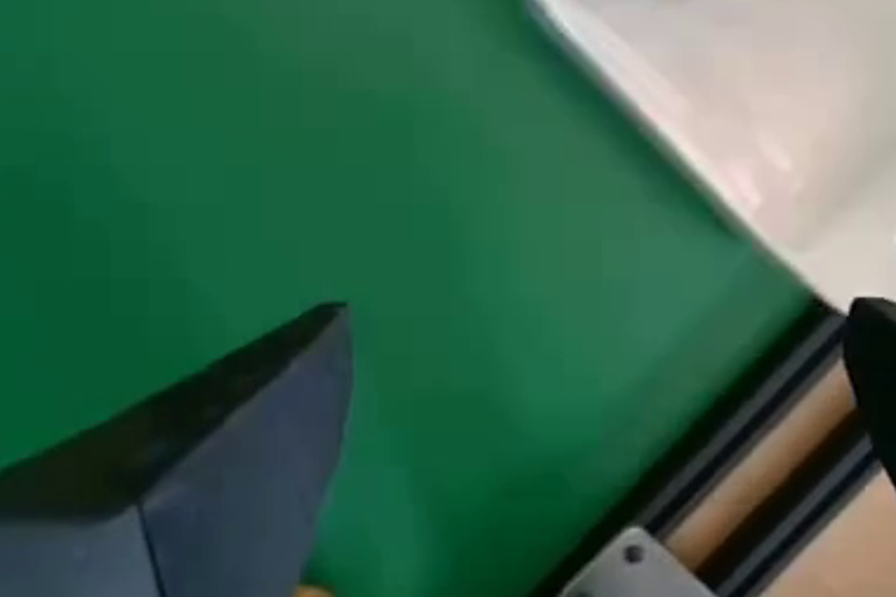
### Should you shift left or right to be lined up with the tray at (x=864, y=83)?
Right, no doubt.

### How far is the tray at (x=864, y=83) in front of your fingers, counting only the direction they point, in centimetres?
Approximately 25 cm.

